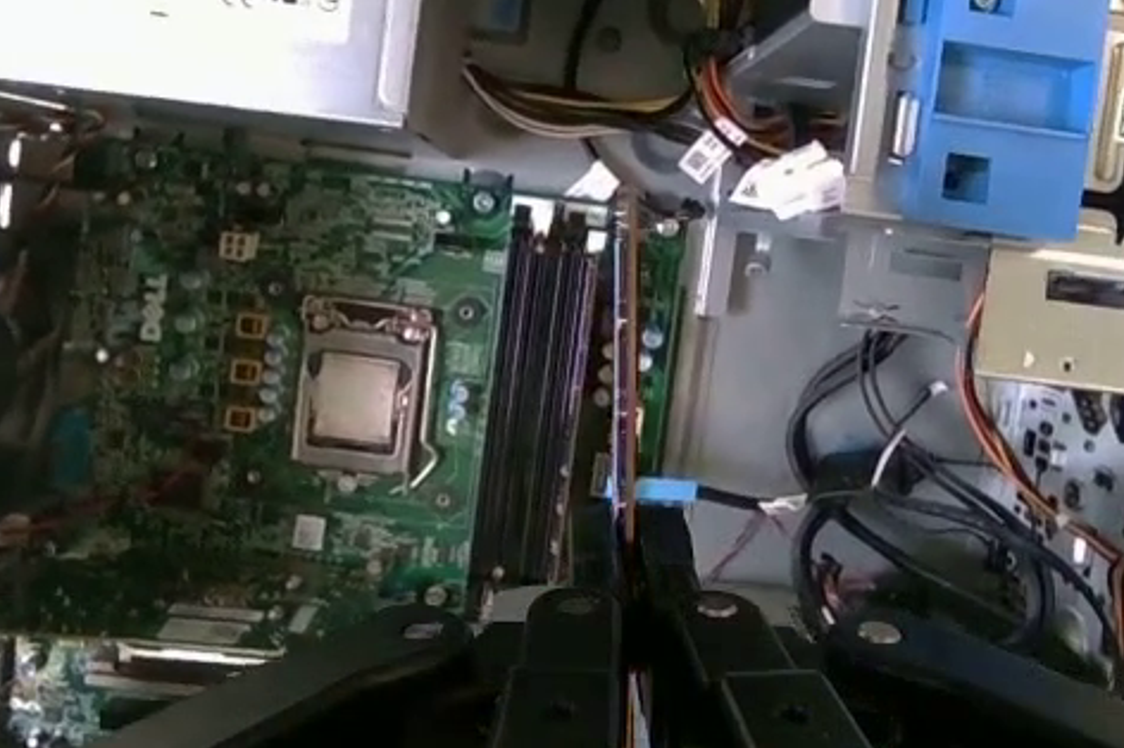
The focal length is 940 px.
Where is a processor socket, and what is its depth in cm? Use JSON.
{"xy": [367, 351], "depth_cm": 36.4}
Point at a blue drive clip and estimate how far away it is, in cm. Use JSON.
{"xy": [1008, 3], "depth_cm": 21.5}
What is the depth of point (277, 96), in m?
0.22
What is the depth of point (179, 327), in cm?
36.1
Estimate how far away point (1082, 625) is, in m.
0.32
